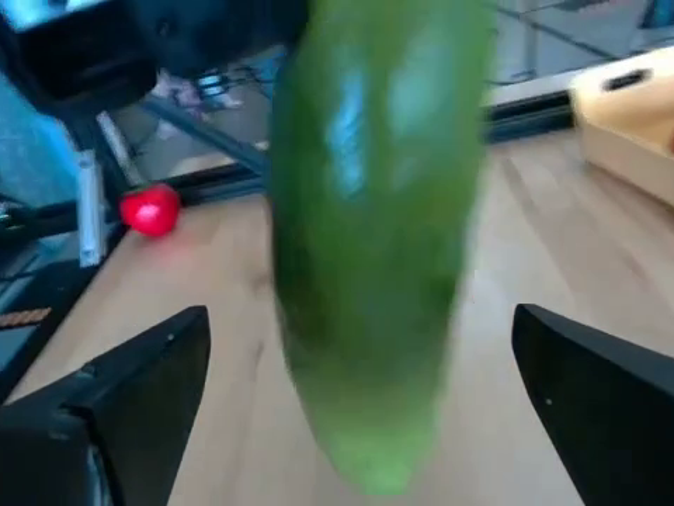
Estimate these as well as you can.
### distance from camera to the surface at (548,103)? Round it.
58 centimeters

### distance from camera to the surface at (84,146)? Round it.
57 centimeters

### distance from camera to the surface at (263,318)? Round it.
40 centimeters

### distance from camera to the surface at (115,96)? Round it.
14 centimeters

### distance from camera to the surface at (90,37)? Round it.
13 centimeters

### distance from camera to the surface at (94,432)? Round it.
6 centimeters

